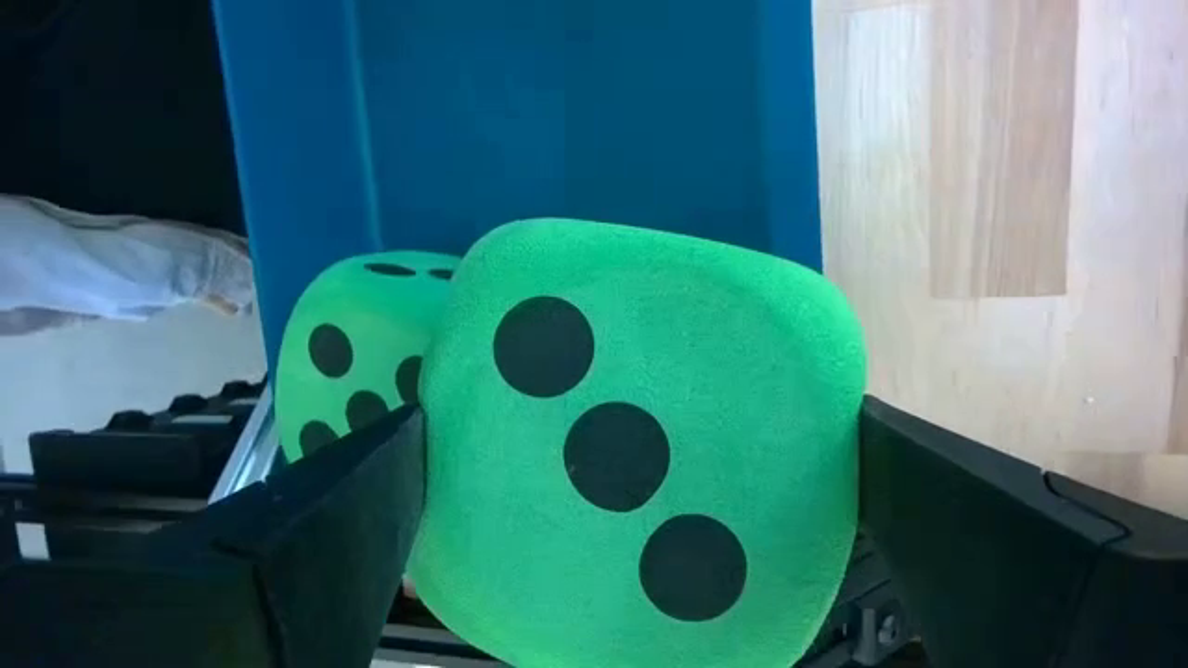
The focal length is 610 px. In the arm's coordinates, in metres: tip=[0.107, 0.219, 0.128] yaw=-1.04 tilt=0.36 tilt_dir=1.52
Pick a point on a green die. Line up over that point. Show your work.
Green die: at (641, 455)
Going straight down, the gripper lands at: (649, 433)
Gap right in the picture ≈ 0.001 m
Gap up in the picture ≈ 0.000 m
Picture right, in the arm's axes = (cos(yaw), sin(yaw)) = (cos(-1.04), sin(-1.04)) = (0.506, -0.862)
Picture up, in the arm's axes = (-sin(yaw), cos(yaw)) = (0.862, 0.506)
Move = gap right * picture right + gap up * picture up = 0.001 * (0.506, -0.862) + 0.000 * (0.862, 0.506) = (0.001, -0.001) m
Goal = tip + move = (0.107, 0.219) + (0.001, -0.001) = (0.108, 0.218) m
Distance to move = sqrt(0.001^2 + (-0.001)^2) = 0.001 m
Lined up before moving (within 0.02 m)? 0.001 < 0.02, so yes
